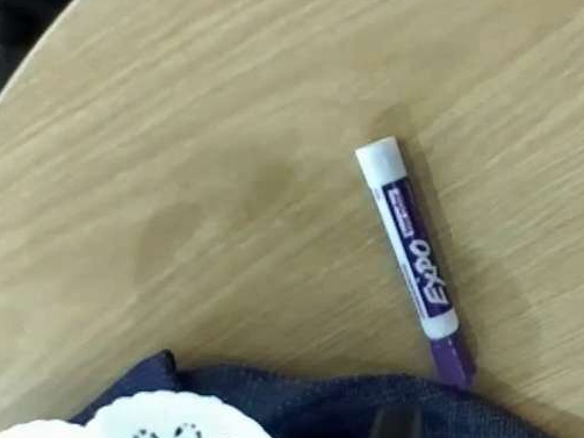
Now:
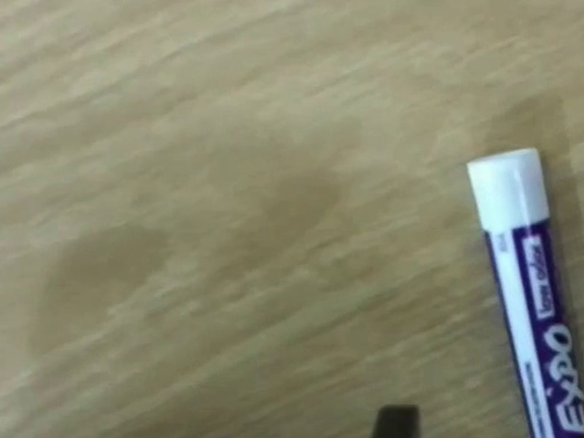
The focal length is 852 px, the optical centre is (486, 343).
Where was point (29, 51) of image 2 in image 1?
[115, 108]
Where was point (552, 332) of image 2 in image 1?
[414, 244]
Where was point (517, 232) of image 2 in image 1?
[385, 187]
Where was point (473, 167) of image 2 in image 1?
[358, 151]
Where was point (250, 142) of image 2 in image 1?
[239, 147]
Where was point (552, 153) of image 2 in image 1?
[406, 138]
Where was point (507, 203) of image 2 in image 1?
[378, 171]
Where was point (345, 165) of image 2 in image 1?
[293, 156]
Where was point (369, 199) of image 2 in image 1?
[309, 174]
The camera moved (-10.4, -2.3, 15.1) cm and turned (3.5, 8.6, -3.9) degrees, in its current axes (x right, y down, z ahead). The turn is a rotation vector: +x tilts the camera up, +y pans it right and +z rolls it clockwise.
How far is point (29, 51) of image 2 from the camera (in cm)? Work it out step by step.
Same point in image 1: (115, 108)
Lens distortion: small
Without the rotation = (115, 108) rotated by (-3.5, -8.6, 3.9) degrees = (-24, 116)
Disparity in y = 116 - 51 = 65 px
Pixels from centre = 116 - 343 = -227 px
Depth = (focal length · move down - pixels from centre · move ahead) / disparity = (852 · (-2.3) - (-227) · 15.1) / 65 = (-1959.6 - (-3427.7)) / 65 = 1468.1 / 65 = 22.6 cm
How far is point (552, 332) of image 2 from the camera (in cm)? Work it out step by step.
Same point in image 1: (414, 244)
Lens distortion: small
Without the rotation = (414, 244) rotated by (-3.5, -8.6, 3.9) degrees = (289, 286)
Disparity in x = 289 - 552 = -263 px
Pixels from centre = 289 - 486 = -197 px
Depth = (focal length · move right - pixels from centre · move ahead) / disparity = (852 · (-10.4) - (-197) · 15.1) / (-263) = (-8860.8 - (-2974.7)) / (-263) = -5886.1 / (-263) = 22.4 cm
